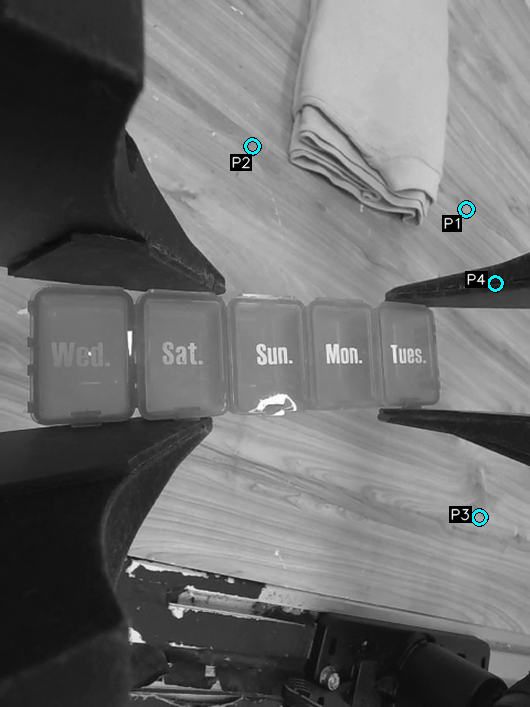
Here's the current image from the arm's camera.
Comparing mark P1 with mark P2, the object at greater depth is mark P1.
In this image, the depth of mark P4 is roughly 5.5 in.
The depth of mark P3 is 15.6 in.
